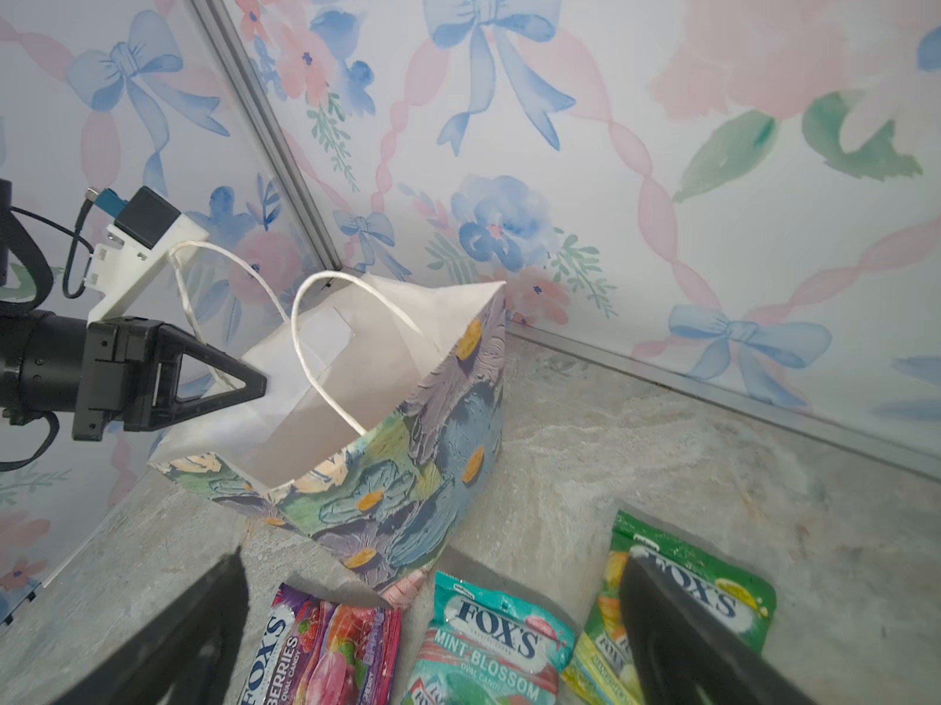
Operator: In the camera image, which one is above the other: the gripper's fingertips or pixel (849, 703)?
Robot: The gripper's fingertips appear above pixel (849, 703) in the camera image.
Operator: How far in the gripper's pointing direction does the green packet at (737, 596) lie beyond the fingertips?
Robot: It's 15.8 centimetres.
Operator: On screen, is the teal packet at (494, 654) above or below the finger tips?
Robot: In the photo, the teal packet at (494, 654) is below the finger tips.
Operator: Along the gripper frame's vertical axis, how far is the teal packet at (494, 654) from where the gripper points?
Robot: Go 29.4 centimetres down.
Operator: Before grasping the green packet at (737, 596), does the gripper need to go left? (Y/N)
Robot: N.
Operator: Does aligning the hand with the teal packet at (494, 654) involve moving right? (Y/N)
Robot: Y.
